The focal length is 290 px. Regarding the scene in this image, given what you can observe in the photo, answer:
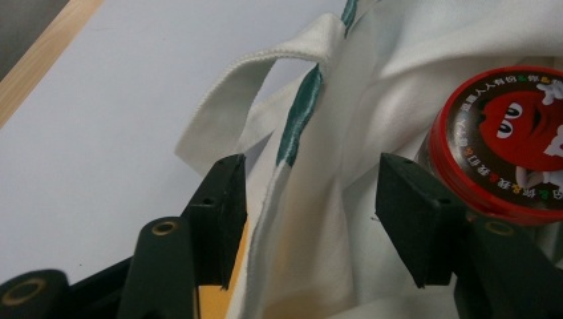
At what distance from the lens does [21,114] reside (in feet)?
0.94

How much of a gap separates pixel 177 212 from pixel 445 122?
0.591 feet

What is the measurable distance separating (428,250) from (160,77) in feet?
0.86

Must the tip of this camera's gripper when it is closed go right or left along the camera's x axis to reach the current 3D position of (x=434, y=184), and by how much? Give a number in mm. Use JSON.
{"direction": "right", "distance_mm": 32}

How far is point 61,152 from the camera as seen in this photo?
257 mm

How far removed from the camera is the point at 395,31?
6.32 inches

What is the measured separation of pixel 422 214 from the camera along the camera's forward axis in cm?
7.4

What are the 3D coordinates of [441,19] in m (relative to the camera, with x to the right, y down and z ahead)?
(0.085, -0.074, 0.151)

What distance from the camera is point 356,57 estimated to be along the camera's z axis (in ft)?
0.51

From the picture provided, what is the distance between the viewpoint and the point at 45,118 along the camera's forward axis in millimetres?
276

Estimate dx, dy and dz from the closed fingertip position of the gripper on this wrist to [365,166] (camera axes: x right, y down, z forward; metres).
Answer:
(0.041, -0.003, 0.061)

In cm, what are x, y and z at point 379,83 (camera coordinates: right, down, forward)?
(5.4, -4.2, 15.9)

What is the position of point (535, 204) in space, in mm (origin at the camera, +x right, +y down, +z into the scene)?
(90, 16, 101)

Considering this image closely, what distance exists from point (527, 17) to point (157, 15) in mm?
304

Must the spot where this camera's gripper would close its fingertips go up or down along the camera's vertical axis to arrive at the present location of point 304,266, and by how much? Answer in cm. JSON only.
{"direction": "down", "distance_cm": 4.4}

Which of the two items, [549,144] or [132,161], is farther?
[132,161]

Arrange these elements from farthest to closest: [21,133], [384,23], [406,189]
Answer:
1. [21,133]
2. [384,23]
3. [406,189]

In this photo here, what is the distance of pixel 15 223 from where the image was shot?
0.786 feet

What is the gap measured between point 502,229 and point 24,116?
0.38 meters

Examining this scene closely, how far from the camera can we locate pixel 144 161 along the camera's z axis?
0.23 meters

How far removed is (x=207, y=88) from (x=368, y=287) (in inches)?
7.64

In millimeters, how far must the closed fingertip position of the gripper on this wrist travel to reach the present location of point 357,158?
68

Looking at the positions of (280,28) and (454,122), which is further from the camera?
(280,28)

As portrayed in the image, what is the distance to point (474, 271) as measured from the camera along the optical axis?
0.06 m

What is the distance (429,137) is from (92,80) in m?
0.30

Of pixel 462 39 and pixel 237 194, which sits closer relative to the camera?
pixel 237 194

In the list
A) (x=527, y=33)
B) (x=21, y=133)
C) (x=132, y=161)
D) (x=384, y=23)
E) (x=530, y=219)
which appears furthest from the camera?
(x=21, y=133)
